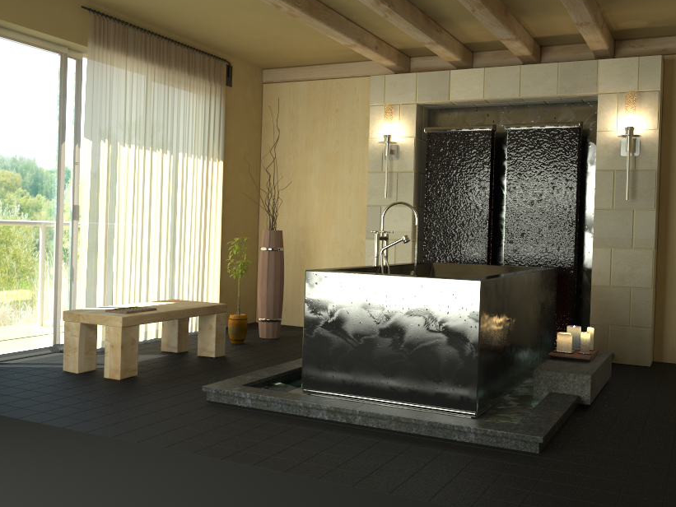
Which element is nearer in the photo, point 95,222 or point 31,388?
point 31,388

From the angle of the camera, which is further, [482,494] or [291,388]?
[291,388]

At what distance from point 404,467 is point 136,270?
3.61m

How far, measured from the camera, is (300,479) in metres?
2.91

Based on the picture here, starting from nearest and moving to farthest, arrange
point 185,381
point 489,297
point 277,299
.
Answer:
point 489,297
point 185,381
point 277,299

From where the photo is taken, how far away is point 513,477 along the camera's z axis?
2984mm

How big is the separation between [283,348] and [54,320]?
1.78 metres

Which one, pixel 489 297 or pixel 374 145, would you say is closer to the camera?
pixel 489 297

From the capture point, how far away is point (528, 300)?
4832 mm

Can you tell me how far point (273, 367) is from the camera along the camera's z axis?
189 inches

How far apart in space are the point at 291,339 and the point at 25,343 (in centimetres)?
221

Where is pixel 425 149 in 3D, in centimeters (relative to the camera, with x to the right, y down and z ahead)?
(81, -97, 676)

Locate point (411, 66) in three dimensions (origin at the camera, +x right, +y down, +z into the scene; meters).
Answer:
(0.69, -1.77, 6.87)

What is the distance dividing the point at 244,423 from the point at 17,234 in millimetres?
2578

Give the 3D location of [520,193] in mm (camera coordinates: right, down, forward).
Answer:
(1541, -503, 6117)

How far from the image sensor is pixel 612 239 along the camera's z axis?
5.77m

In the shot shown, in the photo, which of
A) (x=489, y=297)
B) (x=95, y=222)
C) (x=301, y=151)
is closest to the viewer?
(x=489, y=297)

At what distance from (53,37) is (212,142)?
6.25 feet

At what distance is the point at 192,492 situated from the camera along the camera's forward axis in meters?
2.73

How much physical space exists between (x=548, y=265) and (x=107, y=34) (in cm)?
398

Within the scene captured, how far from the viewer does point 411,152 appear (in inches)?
258

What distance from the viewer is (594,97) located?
595 centimetres

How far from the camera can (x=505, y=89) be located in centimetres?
614
